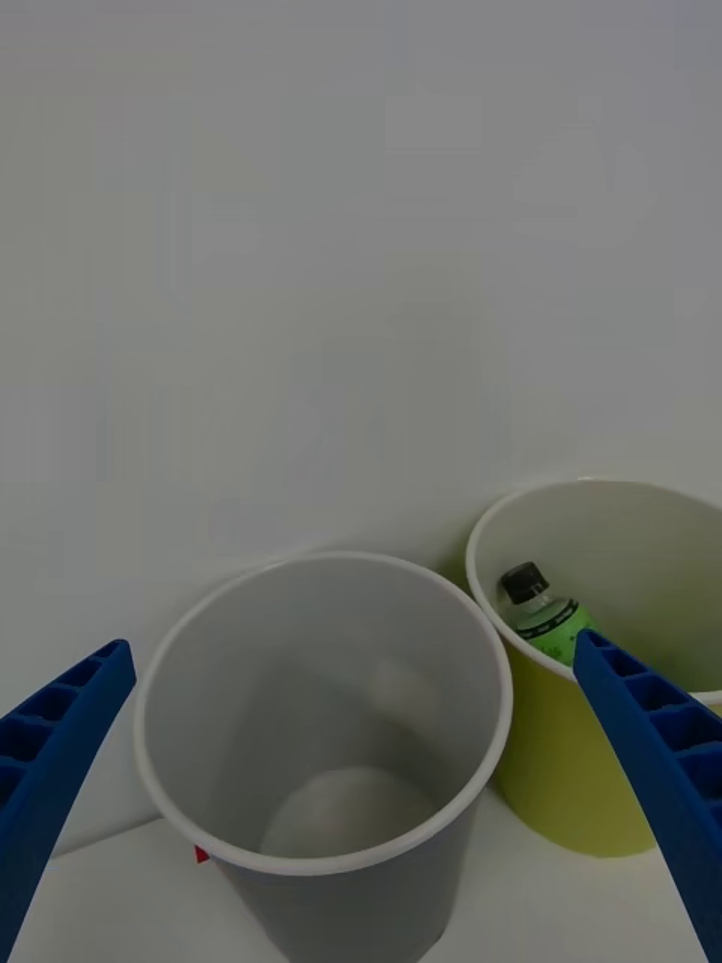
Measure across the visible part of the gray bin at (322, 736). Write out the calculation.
Real span: about 19.1 cm
Edges: (138, 695), (477, 803)
Span in pixels = sqrt((477 - 138)^2 + (803 - 695)^2) = 356 px
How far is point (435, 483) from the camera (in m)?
0.431
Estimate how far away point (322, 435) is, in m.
0.380
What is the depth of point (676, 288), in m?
0.427
